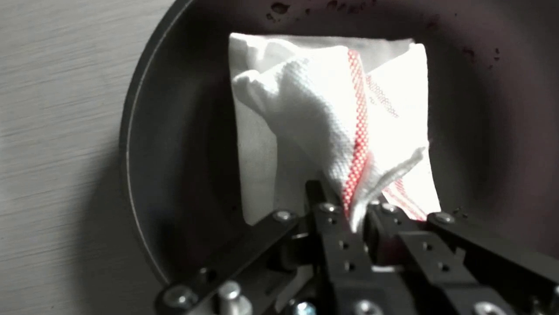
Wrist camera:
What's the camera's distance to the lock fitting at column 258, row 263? not in this picture
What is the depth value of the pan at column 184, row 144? 24.5 cm
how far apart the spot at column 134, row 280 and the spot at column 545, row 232 32.7 cm
